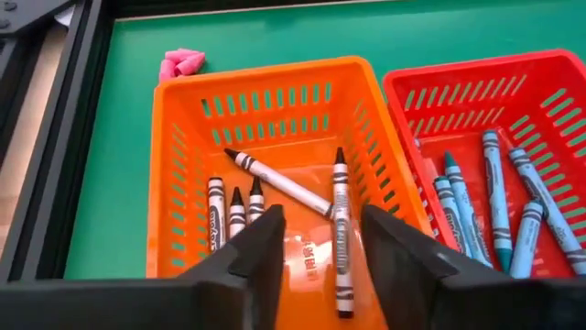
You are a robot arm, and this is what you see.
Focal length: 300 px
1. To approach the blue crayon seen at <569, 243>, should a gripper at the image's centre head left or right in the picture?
right
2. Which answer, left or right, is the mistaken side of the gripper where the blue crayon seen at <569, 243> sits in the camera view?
left
